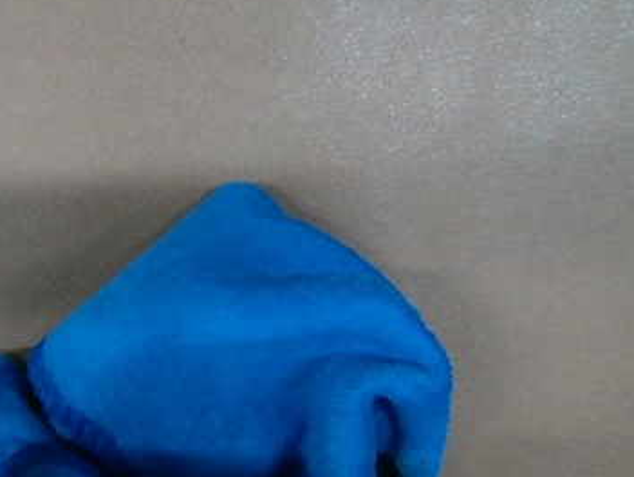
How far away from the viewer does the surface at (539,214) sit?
about 160 millimeters
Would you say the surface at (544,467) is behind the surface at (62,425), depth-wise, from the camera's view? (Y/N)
Y
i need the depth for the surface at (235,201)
about 147 millimeters
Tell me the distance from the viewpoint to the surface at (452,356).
about 162 millimeters
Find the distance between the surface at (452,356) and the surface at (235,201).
about 60 millimeters
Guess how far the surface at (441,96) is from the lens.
about 155 millimeters
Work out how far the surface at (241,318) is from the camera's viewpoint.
about 134 millimeters
